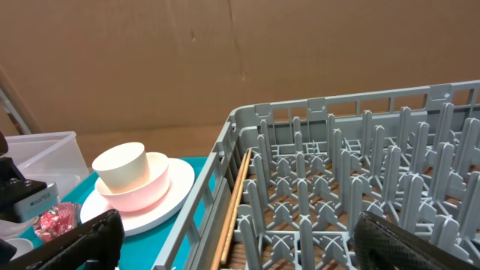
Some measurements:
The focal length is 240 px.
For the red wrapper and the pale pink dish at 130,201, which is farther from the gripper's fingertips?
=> The red wrapper
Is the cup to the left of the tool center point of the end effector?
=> Yes
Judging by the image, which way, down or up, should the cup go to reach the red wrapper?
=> Down
